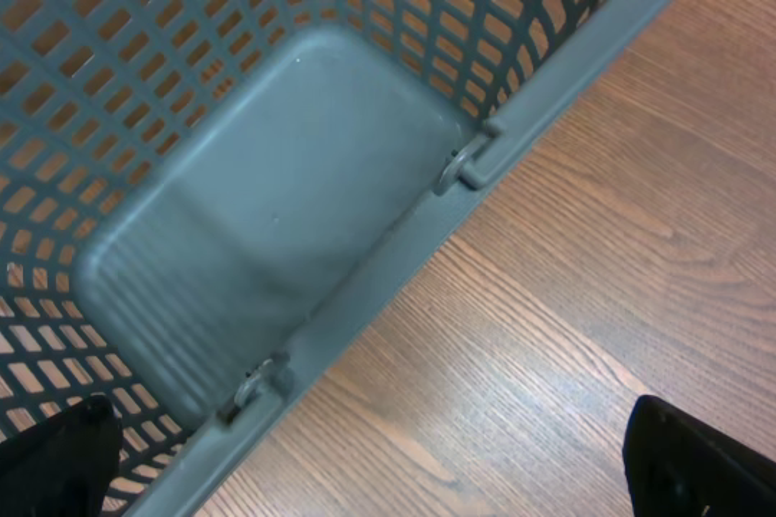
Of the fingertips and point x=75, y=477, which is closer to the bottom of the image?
Point x=75, y=477 is nearer the bottom of the image than the fingertips.
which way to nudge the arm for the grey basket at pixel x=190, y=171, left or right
Left, that's it.
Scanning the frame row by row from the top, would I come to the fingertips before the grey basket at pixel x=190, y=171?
No.
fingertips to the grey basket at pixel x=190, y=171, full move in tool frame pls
Move the gripper 0.155 m left, 0.048 m down and 0.370 m forward.
